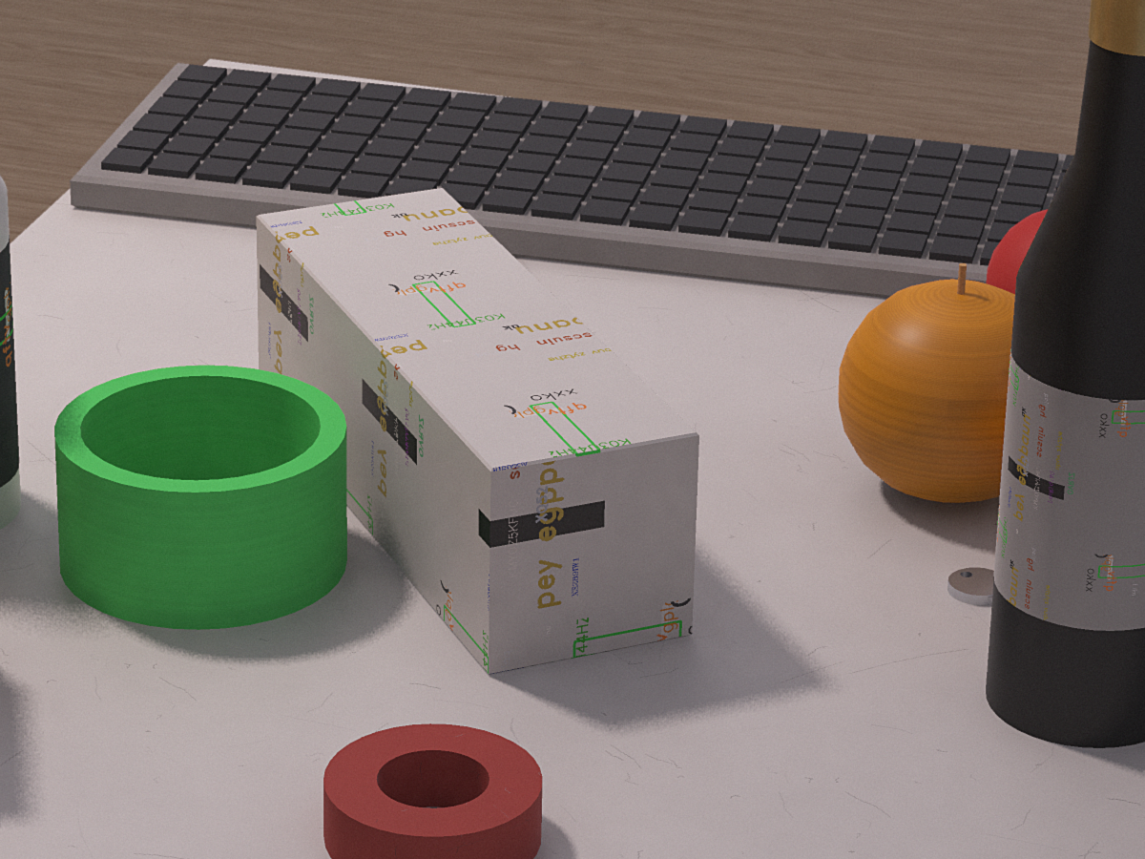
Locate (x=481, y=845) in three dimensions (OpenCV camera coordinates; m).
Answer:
(-0.025, 0.115, 1.115)

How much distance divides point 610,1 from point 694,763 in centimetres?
246.3

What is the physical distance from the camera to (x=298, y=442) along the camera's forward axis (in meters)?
1.303

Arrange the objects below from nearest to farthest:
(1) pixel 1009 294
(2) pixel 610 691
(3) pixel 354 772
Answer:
(3) pixel 354 772 → (2) pixel 610 691 → (1) pixel 1009 294

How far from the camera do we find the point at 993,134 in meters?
3.330

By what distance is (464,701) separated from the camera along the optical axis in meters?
1.216

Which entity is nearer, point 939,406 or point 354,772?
point 354,772

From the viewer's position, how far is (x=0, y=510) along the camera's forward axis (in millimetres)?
1308

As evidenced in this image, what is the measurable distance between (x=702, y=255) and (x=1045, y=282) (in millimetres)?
363

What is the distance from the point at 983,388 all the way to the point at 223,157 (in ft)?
1.266

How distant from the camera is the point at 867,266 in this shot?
1488 mm

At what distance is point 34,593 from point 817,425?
28.8cm

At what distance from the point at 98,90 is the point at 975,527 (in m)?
2.143

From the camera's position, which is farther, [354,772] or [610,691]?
[610,691]

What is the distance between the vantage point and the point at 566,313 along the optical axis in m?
1.302

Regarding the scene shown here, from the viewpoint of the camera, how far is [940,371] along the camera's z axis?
4.266ft

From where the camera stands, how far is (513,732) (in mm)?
1200

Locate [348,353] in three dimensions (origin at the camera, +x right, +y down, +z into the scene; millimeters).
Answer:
(-73, -25, 1304)

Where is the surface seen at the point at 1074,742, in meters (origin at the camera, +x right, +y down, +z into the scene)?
(0.150, 0.093, 1.198)

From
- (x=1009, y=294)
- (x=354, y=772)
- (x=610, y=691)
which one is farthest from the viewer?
(x=1009, y=294)

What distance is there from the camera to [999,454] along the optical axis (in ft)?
4.288

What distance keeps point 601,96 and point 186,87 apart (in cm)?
177.7
